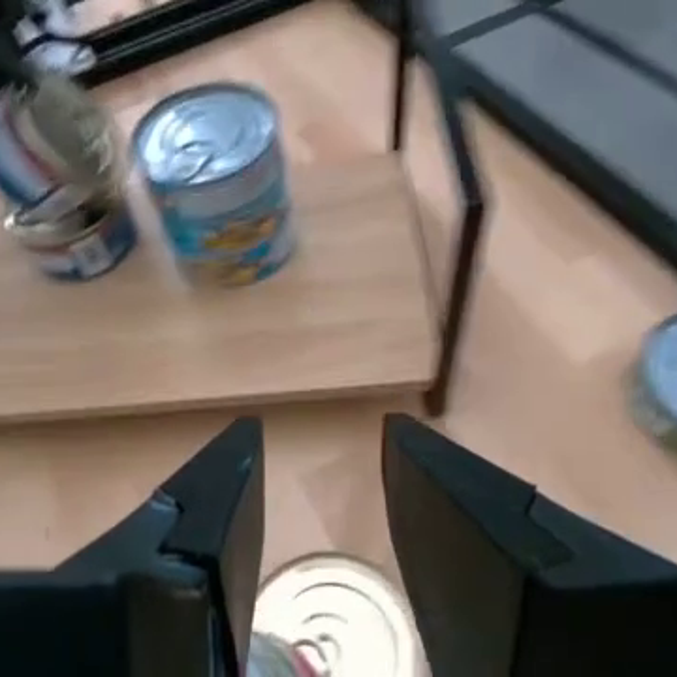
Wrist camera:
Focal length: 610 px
1. How far forward of the tool tip is the gold lid @ (320, 612), along the tool axis, in centimetres?
12.9 cm
